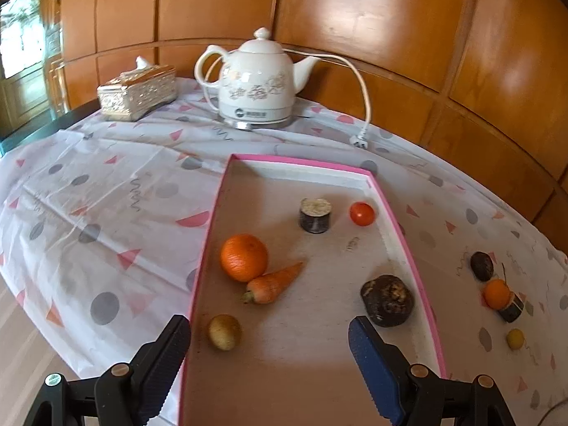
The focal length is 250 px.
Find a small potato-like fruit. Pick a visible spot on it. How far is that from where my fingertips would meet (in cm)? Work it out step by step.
Where the fingertips would meet: at (268, 315), depth ≈ 13.1 cm
Small potato-like fruit: at (224, 331), depth ≈ 15.9 cm
Forward = object depth − fingertip depth = 15.9 − 13.1 = 2.8 cm
Right of the fingertips ≈ -2.9 cm
Down from the fingertips ≈ 1.9 cm
Straight-line distance = √(forward² + right² + down²) = √(2.8² + (-2.9)² + 1.9²) = 4.5 cm
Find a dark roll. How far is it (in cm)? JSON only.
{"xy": [315, 215], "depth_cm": 24.5}
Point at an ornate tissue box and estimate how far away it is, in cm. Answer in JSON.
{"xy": [137, 91], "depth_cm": 41.1}
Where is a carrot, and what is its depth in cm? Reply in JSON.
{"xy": [273, 284], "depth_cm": 19.4}
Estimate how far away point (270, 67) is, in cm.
35.3
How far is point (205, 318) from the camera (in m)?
0.187
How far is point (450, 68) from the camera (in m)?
0.301
